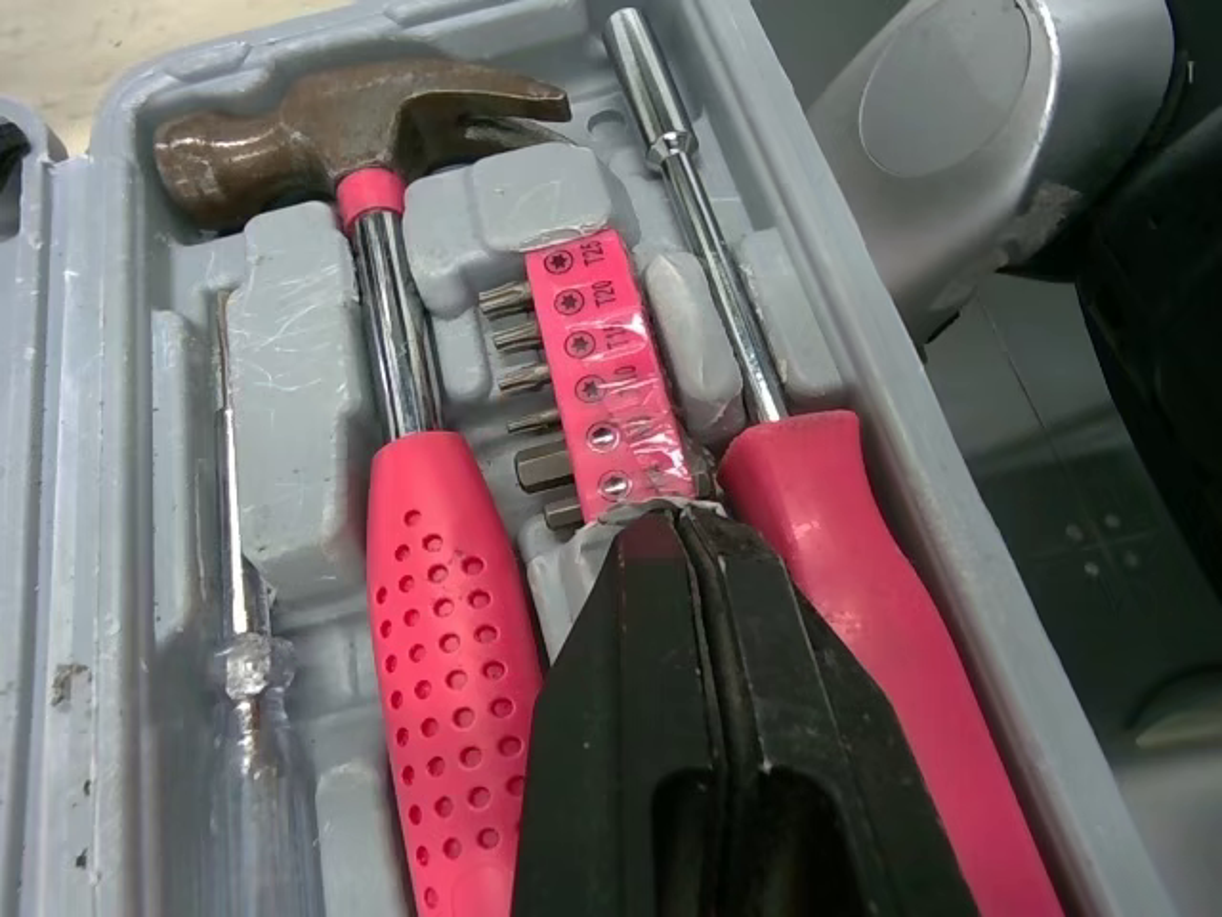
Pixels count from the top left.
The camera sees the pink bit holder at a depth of 4 in.
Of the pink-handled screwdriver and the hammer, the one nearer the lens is the pink-handled screwdriver.
